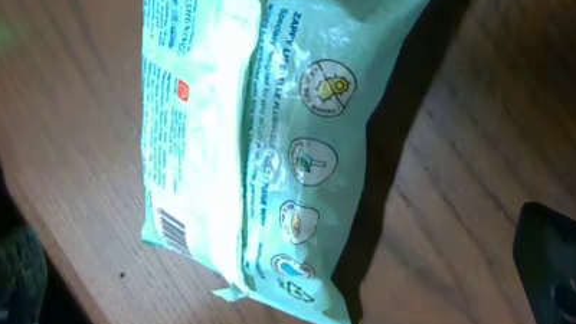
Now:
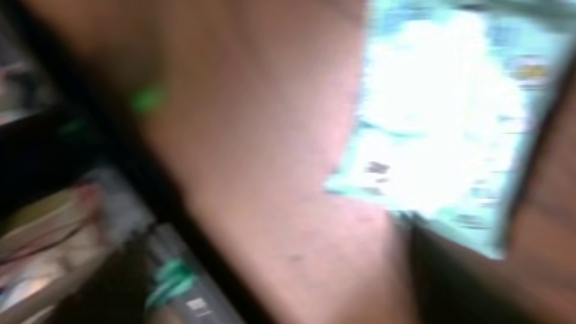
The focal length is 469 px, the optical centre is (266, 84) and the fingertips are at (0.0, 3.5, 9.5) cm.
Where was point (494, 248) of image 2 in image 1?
[336, 320]
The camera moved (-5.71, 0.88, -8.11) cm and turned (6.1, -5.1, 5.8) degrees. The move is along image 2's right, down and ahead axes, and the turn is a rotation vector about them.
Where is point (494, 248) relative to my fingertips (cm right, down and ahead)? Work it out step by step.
Same point in image 1: (336, 320)
Lens distortion: small
Without the rotation = (336, 320) rotated by (-6.1, 5.1, -5.8) degrees = (414, 381)
Shift in y = 381 - 248 = 133 px
Pixels from centre = 381 - 84 = 297 px
Depth = (focal length * move down - pixels from centre * move ahead) / shift = (469 * 0.88 - 297 * (-8.11)) / 133 = (412.72 - (-2408.67)) / 133 = 2821.39 / 133 = 21.2 cm
Right of the camera = (x - centre x) * depth / focal length = (494 - 266) * 21.2 / 469 = 10.3 cm
Down from the camera = (y - centre y) * depth / focal length = (248 - 84) * 21.2 / 469 = 7.4 cm
Offset = (right, down, depth) - fingertips = (10.3, 7.4, 21.2) - (0.0, 3.5, 9.5) = (10.3, 3.9, 11.7) cm
Between the fingers? no
